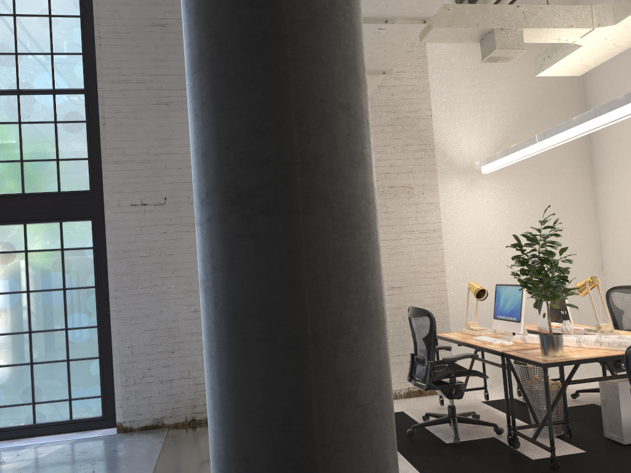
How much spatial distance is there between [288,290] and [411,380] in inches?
147

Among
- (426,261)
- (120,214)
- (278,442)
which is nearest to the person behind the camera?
(278,442)

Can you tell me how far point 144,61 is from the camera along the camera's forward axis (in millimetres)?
5743

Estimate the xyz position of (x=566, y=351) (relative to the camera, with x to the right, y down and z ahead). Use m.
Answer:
(1.83, 0.78, 3.98)

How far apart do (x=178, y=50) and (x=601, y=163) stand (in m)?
4.98

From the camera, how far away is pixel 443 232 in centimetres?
619

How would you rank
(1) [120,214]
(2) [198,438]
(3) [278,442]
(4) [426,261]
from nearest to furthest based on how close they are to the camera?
(3) [278,442] < (2) [198,438] < (1) [120,214] < (4) [426,261]

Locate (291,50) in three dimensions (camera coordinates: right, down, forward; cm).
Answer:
(-6, -48, 136)

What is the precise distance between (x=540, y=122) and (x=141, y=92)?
4.56 meters

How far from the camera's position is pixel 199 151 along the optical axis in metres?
1.45

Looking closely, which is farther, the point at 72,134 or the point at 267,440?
the point at 72,134

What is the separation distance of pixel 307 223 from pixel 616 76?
6099 mm

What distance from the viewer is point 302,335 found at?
132 cm

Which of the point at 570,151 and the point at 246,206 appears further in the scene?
the point at 570,151

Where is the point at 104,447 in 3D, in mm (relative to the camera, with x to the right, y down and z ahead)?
(-1942, 1864, 5028)

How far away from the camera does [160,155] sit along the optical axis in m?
5.71

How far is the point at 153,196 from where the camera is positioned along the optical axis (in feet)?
18.6

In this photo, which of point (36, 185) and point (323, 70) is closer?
point (323, 70)

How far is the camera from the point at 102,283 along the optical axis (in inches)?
228

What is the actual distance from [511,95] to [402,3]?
12.2 ft

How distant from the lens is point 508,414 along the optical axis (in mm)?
4178

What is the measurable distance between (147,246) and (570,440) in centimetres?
424

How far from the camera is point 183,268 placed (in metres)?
5.68
